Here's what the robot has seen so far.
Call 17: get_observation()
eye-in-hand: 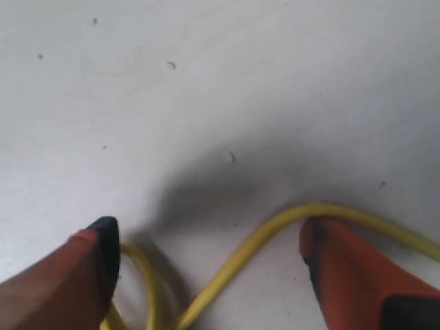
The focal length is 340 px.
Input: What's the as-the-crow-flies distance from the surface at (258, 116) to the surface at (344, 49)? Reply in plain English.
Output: My estimate is 38 millimeters.
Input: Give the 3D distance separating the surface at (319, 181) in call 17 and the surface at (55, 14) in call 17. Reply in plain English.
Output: About 124 millimeters apart.
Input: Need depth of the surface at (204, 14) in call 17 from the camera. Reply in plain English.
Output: Estimated at 129 millimeters.
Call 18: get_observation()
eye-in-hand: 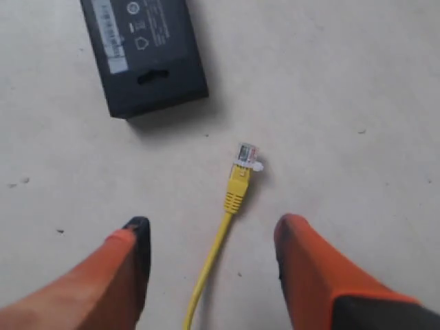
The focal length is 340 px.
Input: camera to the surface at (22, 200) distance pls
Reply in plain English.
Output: The depth is 203 millimeters.
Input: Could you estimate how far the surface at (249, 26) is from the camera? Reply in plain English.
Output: Approximately 197 millimeters.
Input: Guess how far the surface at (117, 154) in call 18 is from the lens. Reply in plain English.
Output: About 200 millimeters from the camera.
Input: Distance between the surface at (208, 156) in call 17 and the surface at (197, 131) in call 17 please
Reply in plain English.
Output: Just about 11 millimeters.
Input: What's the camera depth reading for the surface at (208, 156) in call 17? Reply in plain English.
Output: Roughly 132 millimeters.
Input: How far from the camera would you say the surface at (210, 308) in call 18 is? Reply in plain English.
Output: Approximately 201 millimeters.
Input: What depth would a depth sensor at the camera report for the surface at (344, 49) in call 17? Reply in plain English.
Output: That's 121 millimeters.
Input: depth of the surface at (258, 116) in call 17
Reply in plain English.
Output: Looks like 128 millimeters.
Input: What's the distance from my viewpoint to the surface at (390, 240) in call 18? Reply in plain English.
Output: 197 millimeters from the camera.
